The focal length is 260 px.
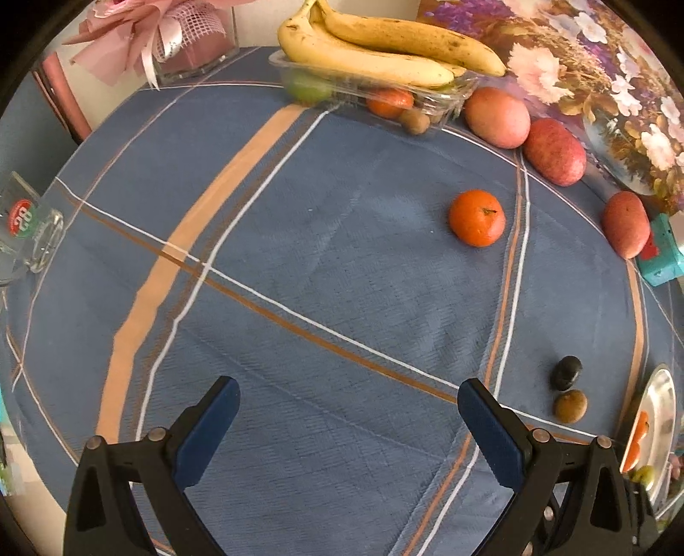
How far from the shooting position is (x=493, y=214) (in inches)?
5.51

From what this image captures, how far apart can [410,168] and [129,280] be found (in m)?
0.228

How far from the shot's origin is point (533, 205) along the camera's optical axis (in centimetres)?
18.0

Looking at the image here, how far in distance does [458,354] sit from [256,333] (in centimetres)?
11.7

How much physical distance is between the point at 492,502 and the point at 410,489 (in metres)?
0.065

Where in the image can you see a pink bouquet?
(141,38)

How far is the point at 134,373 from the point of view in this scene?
0.409ft

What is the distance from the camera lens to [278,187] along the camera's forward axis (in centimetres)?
16.8

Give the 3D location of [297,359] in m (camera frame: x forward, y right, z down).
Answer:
(0.136, -0.026, 0.032)

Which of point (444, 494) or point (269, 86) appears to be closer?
point (444, 494)

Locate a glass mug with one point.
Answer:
[25,223]

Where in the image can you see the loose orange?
(477, 218)

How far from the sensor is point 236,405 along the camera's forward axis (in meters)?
0.096

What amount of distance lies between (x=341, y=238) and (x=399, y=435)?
0.395 ft

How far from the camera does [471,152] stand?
19.3cm

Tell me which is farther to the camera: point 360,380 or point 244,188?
point 244,188

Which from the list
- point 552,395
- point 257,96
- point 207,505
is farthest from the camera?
point 257,96

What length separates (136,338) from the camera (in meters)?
0.131

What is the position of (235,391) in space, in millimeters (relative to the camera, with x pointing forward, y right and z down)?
(95, -45, 37)

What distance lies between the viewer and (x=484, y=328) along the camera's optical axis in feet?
0.485
